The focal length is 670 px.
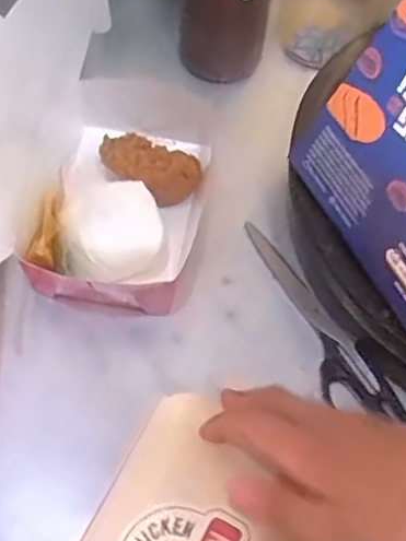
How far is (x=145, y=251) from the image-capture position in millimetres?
507

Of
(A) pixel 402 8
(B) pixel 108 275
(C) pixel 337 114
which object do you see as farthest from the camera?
(B) pixel 108 275

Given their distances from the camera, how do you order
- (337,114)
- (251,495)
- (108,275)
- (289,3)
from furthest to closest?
1. (289,3)
2. (108,275)
3. (337,114)
4. (251,495)

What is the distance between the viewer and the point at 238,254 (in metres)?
0.552

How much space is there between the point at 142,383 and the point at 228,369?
0.065 metres

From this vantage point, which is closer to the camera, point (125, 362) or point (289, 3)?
point (125, 362)

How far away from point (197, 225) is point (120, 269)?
8.3 centimetres

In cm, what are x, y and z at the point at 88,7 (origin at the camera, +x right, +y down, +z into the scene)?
(-9.1, -20.8, 51.3)

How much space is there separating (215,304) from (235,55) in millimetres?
240

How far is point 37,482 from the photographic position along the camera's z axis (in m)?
0.461

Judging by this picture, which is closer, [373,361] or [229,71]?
[373,361]

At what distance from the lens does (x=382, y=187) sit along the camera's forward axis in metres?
0.440

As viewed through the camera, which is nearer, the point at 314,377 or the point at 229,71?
the point at 314,377

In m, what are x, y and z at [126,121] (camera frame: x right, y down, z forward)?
(-0.070, -0.135, 0.599)

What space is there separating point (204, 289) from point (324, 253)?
105 millimetres

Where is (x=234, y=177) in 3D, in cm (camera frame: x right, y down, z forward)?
(2.8, -8.2, 58.5)

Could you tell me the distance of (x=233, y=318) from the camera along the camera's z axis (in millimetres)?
531

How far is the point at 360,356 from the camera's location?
1.679 feet

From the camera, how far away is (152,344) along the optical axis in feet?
1.687

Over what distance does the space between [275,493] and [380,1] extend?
1.659 feet

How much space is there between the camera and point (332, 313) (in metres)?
0.524

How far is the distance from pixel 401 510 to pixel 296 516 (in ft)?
0.166

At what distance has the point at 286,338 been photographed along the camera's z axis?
522 millimetres
